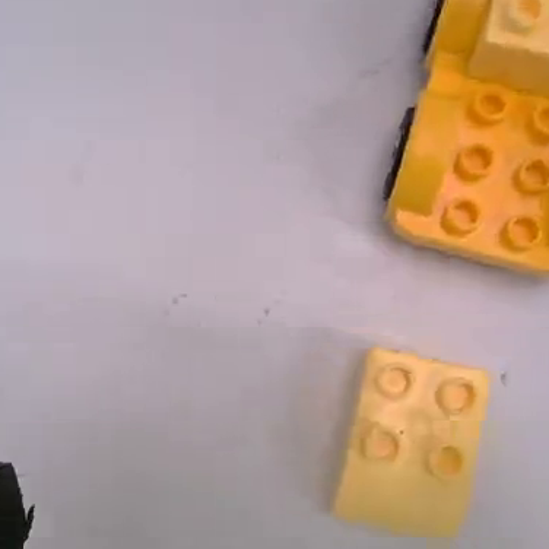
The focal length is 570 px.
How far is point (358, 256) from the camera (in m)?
0.173
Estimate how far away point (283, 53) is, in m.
0.184
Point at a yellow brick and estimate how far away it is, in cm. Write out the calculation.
Pixel: (415, 441)
Edge pixels: (394, 533), (432, 359)
Size in pixels = sqrt((432 - 394)**2 + (533 - 359)**2) = 178 px
Real size ~ 4.5 cm
Depth = focal length * real size / size in pixels = 570 * 4.5 / 178 = 14.4 cm
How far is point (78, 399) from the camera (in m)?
0.169
